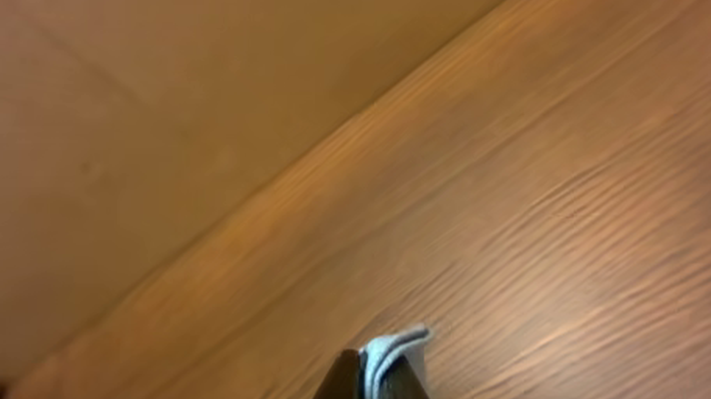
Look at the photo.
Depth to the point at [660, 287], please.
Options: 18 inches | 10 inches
18 inches
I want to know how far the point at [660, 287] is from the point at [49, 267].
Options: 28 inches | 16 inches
28 inches
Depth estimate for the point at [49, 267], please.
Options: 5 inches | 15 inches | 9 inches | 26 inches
26 inches
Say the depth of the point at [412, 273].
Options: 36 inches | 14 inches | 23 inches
23 inches
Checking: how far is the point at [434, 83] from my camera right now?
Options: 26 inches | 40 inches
26 inches
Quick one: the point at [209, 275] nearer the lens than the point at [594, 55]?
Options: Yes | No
No
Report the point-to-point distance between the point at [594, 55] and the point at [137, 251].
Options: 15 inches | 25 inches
25 inches
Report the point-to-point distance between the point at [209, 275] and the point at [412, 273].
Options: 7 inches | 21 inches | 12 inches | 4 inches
12 inches
